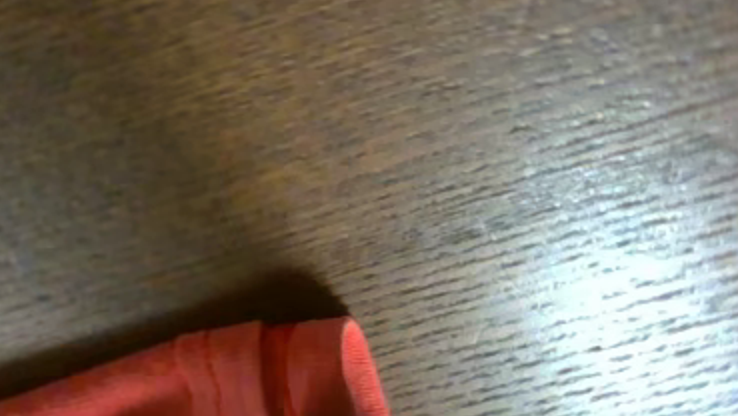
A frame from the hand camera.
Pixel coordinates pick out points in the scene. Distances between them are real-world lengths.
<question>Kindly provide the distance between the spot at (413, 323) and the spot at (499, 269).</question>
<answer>1.7 centimeters</answer>
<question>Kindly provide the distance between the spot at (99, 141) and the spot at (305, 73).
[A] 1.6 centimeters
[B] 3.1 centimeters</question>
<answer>B</answer>
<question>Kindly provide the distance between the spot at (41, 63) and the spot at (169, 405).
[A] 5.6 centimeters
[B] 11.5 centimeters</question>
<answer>A</answer>
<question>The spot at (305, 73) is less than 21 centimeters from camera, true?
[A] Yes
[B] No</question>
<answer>A</answer>
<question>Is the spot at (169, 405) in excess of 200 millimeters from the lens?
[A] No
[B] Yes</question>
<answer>A</answer>
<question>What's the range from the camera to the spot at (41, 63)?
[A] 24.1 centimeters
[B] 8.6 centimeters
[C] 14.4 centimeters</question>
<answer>B</answer>
